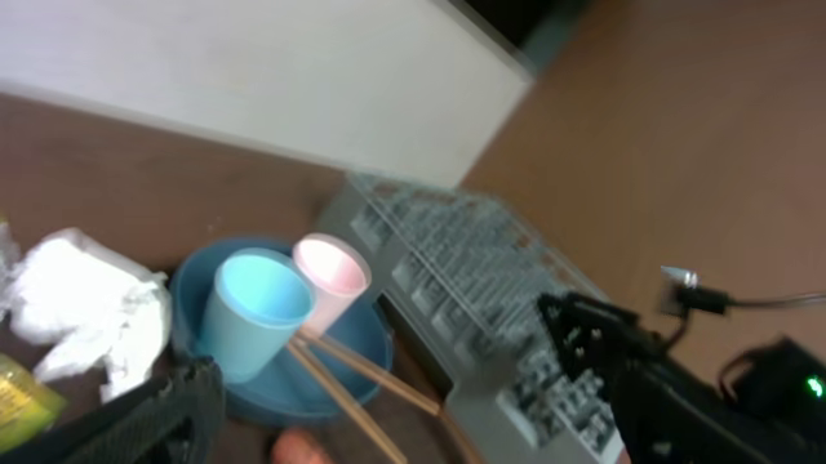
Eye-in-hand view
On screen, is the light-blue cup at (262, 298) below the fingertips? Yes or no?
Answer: No.
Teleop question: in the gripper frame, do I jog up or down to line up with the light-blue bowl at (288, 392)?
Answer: In the gripper's own frame, the vertical direction toward the light-blue bowl at (288, 392) is down.
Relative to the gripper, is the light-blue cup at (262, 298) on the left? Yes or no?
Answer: yes
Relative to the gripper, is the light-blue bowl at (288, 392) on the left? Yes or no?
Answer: yes
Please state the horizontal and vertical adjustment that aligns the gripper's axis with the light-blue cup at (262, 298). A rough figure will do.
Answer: The sideways and vertical offset from the gripper's axis to the light-blue cup at (262, 298) is 5 inches left and 5 inches down.
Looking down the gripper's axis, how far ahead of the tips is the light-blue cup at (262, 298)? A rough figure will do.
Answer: In the gripper's forward direction, the gap from the tips to the light-blue cup at (262, 298) measures 9 inches.
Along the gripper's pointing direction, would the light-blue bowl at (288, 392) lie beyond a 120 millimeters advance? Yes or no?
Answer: yes
